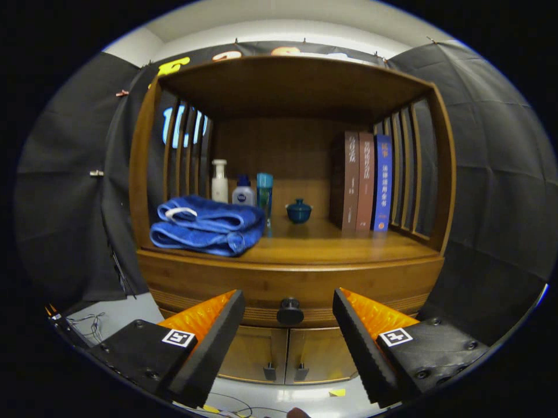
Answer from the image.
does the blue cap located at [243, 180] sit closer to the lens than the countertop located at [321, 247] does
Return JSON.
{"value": false}
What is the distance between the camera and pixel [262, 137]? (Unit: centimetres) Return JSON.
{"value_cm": 56.6}
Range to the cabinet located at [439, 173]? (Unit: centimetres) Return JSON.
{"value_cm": 24.3}
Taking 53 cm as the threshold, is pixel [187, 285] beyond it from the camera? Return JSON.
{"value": false}
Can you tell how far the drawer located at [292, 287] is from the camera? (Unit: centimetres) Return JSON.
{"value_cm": 24.3}
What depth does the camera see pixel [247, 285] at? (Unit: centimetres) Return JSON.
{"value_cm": 24.5}
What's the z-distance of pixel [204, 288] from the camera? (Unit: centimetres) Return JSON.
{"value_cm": 25.0}
